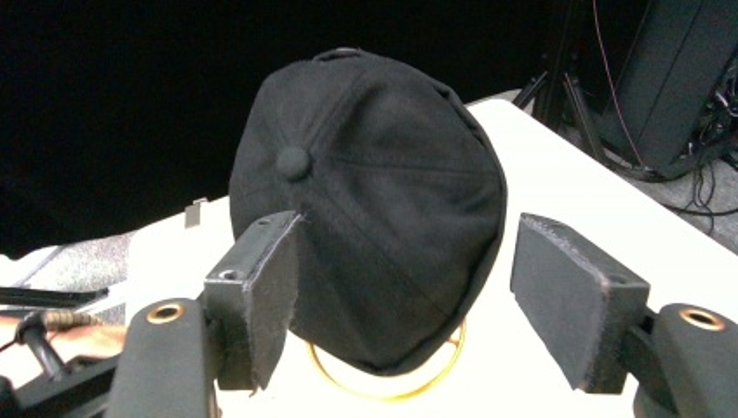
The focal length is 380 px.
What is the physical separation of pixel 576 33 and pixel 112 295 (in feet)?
5.705

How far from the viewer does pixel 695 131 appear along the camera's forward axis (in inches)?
46.63

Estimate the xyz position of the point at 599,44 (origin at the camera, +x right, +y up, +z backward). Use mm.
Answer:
(742, 527, -1204)

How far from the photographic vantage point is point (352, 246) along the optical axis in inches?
6.96

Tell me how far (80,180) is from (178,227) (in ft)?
2.652

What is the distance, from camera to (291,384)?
0.349 metres

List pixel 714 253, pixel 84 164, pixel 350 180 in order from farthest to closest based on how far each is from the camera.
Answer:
pixel 84 164 → pixel 714 253 → pixel 350 180

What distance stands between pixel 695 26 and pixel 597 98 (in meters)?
0.330

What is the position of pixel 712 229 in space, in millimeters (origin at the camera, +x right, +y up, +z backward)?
(1041, -61, -1136)

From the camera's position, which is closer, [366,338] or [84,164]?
[366,338]

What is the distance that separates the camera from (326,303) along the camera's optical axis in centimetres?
19.2

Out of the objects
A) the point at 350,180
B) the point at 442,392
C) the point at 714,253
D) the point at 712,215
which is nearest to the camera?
the point at 350,180

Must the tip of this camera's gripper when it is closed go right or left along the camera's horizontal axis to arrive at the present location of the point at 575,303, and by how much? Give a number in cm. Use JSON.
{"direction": "right", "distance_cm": 3.2}

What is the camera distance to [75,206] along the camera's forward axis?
1130mm

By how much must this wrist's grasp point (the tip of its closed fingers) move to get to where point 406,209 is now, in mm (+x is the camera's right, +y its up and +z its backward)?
(10, 6, -78)

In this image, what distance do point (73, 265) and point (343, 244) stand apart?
5.300 feet

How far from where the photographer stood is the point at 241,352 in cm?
7.1

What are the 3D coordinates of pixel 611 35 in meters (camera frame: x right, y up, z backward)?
(0.759, 0.540, -1.171)

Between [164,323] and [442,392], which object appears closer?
[164,323]

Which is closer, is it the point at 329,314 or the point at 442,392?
the point at 329,314

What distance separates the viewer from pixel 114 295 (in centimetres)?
122.7

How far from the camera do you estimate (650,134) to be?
121.0 centimetres

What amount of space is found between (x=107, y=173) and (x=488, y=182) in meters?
1.209

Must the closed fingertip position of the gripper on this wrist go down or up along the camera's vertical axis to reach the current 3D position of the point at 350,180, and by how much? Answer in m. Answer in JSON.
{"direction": "up", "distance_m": 0.020}

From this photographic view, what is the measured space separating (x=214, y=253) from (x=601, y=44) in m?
1.325

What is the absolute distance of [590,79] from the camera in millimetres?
1289

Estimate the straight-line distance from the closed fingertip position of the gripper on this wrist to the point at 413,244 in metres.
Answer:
0.074
